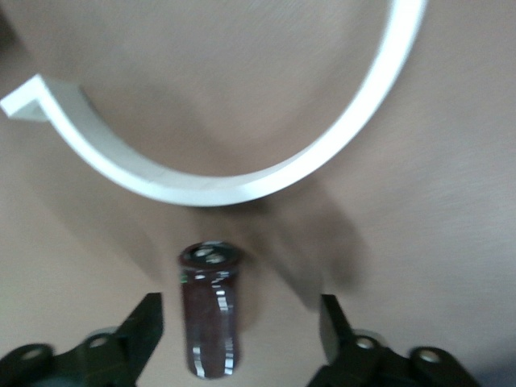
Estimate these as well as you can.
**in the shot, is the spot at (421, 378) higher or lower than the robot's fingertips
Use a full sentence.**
In the shot, the spot at (421, 378) appears lower than the robot's fingertips.

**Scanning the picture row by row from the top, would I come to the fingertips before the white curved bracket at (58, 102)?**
No.

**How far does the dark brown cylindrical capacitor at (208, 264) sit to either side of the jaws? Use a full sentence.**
Measured sideways from the fingers, the position of the dark brown cylindrical capacitor at (208, 264) is 0.013 meters to the left.

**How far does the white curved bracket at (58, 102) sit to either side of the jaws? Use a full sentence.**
Measured sideways from the fingers, the position of the white curved bracket at (58, 102) is 0.078 meters to the left.

